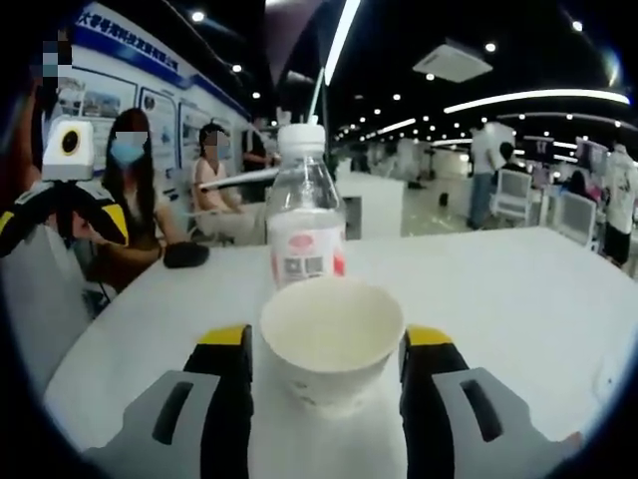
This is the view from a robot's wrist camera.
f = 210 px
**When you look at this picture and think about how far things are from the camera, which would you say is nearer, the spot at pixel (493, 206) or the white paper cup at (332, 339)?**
The white paper cup at (332, 339).

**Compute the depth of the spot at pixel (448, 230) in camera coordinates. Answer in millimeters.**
2744mm.

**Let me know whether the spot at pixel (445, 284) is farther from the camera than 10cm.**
Yes.

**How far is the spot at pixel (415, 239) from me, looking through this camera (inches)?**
16.3in.

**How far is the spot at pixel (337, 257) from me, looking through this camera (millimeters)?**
142mm.

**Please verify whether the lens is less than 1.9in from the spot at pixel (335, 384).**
No.

